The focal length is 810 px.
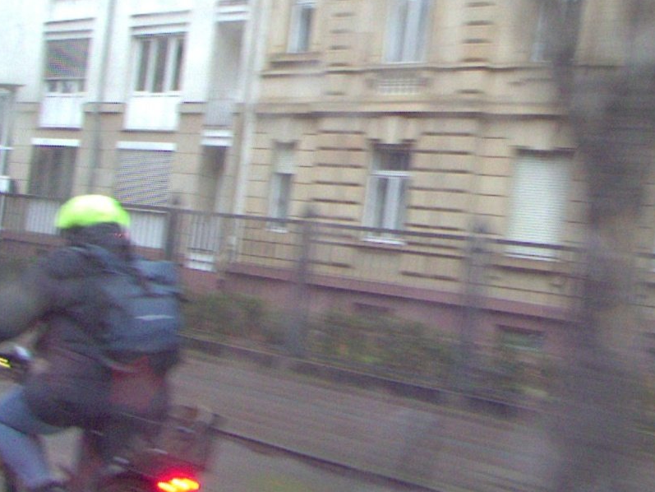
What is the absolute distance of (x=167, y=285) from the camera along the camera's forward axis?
2.94 m

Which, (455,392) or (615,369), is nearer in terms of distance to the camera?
(615,369)

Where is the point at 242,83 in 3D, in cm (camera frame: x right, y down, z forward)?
(-199, -374, 2002)

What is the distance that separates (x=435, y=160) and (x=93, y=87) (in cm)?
1128

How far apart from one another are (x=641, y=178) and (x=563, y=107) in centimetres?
54

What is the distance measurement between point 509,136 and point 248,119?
687 centimetres

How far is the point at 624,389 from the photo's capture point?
4052 mm

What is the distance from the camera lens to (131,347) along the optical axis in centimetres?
287

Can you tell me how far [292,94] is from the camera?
19.0 metres

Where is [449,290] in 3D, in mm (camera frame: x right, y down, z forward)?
(2432, 858, 15894)

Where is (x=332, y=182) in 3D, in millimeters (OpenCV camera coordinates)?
(152, -1332, 17828)

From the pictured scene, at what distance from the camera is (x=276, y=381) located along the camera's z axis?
10.0 metres

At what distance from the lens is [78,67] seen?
2398 cm

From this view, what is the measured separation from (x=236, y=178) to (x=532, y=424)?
12.6 m

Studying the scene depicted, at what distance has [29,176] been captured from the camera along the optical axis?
24.7 metres

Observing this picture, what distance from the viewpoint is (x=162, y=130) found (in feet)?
71.3

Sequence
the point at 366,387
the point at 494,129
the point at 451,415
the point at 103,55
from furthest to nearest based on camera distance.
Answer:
the point at 103,55 > the point at 494,129 > the point at 366,387 > the point at 451,415

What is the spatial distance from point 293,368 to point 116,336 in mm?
7781

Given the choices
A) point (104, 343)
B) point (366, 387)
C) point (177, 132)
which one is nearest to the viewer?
point (104, 343)

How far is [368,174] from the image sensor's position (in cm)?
1747

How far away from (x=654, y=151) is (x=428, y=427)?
4520 mm

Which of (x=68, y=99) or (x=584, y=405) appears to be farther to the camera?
(x=68, y=99)

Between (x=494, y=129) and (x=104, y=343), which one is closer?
(x=104, y=343)
